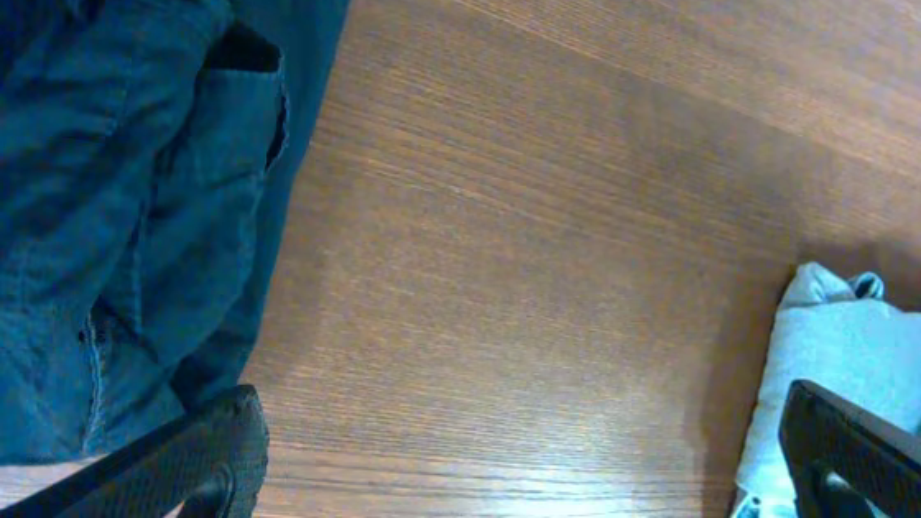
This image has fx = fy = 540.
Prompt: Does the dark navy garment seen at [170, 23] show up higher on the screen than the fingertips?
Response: yes

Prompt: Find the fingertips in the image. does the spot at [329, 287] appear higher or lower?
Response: higher

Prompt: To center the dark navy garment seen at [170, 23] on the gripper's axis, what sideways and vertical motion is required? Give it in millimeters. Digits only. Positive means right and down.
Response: -121, -54

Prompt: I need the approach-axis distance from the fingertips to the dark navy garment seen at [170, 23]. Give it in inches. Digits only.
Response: 4.7

